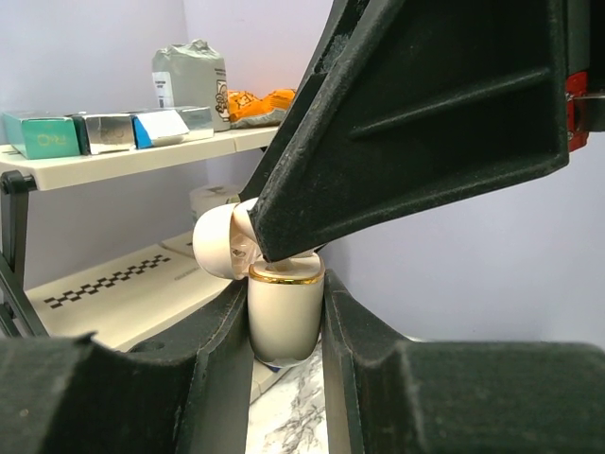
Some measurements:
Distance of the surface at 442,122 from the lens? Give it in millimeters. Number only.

93

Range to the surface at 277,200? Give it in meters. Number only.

0.090

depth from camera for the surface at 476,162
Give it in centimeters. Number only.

9.8

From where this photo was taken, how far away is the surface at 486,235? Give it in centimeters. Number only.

67.2

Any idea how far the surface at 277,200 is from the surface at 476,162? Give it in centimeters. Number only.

5.4

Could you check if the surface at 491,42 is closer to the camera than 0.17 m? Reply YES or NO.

YES

